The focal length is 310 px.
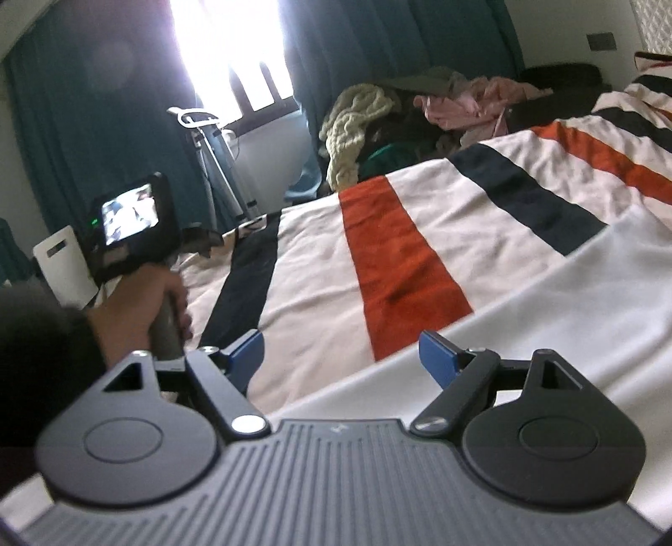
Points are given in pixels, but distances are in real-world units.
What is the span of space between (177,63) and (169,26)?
0.251 metres

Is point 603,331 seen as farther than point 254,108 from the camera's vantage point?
No

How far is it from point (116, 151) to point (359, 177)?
1.336 meters

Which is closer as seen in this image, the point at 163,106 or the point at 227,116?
the point at 163,106

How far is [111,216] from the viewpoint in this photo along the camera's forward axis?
0.827ft

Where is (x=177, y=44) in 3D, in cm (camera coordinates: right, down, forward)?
(-85.9, -113.6, 116.9)

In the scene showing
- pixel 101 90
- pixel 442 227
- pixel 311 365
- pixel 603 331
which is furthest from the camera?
pixel 101 90

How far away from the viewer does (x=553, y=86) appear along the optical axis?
3.838 ft

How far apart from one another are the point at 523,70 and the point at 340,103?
4.014 ft

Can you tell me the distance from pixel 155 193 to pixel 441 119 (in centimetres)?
109.3

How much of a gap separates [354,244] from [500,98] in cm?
107.6

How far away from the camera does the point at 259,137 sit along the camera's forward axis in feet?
4.789

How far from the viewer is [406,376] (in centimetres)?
19.8

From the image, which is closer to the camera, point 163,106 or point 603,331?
point 603,331

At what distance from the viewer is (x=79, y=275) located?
1033 mm

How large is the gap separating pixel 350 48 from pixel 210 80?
2.529 ft

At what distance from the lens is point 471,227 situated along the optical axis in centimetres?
34.6

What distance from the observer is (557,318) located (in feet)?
0.617

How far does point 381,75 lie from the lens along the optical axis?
4.480 ft

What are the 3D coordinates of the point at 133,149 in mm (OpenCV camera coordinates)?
(-1109, -598, 1324)

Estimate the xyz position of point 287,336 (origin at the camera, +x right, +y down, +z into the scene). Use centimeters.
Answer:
(-5.3, 7.3, 29.7)

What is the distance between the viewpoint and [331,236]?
0.450 meters

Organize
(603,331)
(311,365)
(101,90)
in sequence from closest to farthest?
(603,331) → (311,365) → (101,90)
